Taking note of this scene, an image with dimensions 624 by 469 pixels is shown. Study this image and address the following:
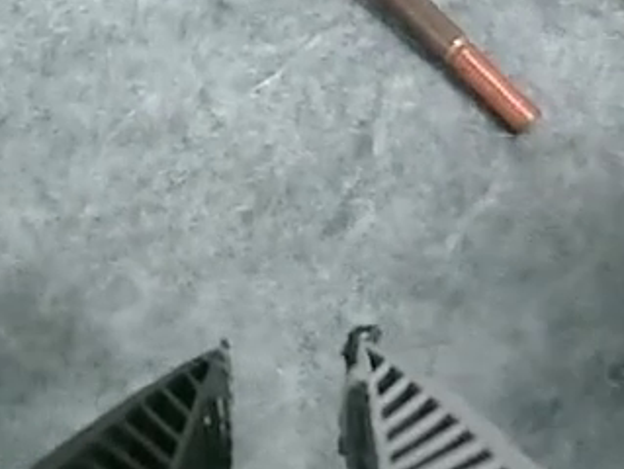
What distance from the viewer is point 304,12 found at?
256 mm

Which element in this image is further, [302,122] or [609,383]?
[302,122]

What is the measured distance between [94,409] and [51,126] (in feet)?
0.256

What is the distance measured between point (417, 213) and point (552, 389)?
55 millimetres

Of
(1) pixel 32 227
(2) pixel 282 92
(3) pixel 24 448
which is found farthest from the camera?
(2) pixel 282 92

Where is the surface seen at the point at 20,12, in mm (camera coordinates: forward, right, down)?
(248, -83, -63)

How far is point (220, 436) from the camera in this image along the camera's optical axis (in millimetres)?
121

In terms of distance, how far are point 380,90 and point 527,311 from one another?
0.239 ft

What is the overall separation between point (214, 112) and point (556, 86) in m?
0.097

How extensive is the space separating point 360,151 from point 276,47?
4.0cm

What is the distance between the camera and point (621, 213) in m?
0.237

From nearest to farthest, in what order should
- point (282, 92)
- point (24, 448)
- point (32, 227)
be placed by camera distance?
point (24, 448) → point (32, 227) → point (282, 92)

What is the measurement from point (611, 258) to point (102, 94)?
0.464ft

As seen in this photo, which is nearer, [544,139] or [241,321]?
[241,321]

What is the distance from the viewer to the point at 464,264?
0.743ft

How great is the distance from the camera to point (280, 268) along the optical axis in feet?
0.726

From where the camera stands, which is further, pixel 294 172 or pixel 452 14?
pixel 452 14

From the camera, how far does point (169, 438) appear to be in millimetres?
112

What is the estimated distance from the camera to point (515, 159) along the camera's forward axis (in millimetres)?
241

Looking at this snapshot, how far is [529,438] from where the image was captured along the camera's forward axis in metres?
0.209

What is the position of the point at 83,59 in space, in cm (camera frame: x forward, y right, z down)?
(24.3, -6.3, -4.9)

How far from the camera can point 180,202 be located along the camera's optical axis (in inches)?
8.93

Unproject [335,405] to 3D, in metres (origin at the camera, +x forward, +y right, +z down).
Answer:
(0.208, 0.006, 0.040)
